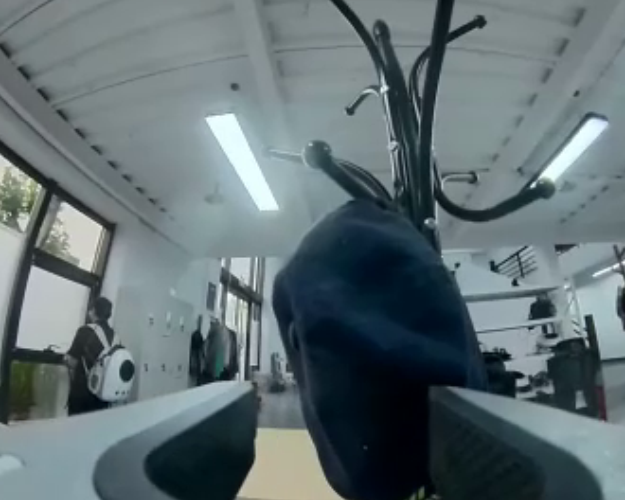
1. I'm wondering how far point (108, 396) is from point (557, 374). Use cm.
380 cm
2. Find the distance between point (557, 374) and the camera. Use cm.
189 cm
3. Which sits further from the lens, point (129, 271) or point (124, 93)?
Point (129, 271)
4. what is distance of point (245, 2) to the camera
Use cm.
104 cm
